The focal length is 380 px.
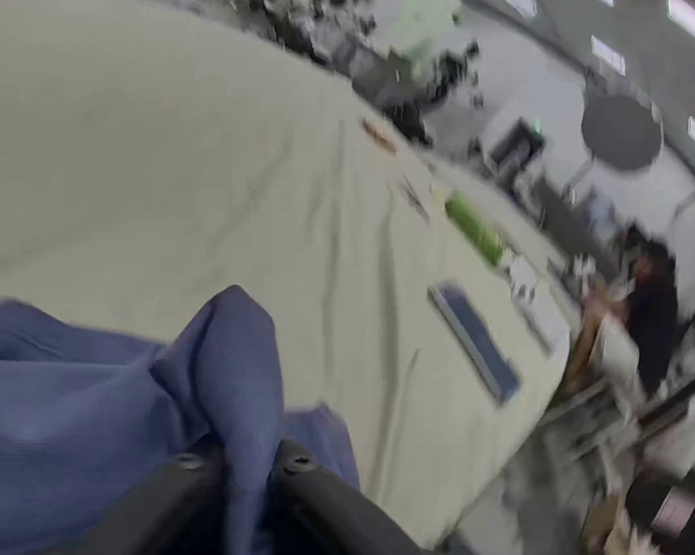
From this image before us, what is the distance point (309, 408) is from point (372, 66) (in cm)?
637.2

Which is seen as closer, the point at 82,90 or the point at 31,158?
the point at 31,158

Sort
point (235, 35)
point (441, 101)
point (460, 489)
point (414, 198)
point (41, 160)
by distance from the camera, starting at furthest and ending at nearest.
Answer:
point (441, 101) > point (235, 35) > point (414, 198) > point (460, 489) > point (41, 160)

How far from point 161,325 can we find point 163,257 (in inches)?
2.13

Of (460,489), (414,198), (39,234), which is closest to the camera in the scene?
(39,234)

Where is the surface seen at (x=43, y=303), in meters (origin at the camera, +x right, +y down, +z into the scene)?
(-0.153, 0.014, 0.147)

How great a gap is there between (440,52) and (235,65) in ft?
16.578

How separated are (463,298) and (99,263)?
0.397 metres

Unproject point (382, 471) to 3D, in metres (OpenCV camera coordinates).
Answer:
(0.029, 0.126, 0.227)

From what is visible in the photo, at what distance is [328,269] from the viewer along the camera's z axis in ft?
1.091

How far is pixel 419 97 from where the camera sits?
164.15 inches

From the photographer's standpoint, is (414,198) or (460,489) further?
(414,198)

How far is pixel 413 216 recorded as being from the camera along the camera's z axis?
57.4cm

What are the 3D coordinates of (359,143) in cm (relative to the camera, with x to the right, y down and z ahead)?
(3.0, -25.6, 69.6)

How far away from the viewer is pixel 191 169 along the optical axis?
0.309 m

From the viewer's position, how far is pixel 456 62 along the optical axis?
3848 millimetres

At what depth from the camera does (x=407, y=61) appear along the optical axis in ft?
15.512

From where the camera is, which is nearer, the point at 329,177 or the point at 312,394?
the point at 312,394

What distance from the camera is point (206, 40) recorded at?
66.5 cm

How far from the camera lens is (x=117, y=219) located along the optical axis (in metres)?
0.215

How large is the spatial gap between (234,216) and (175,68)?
0.335 meters

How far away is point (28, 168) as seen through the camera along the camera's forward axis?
0.612 ft
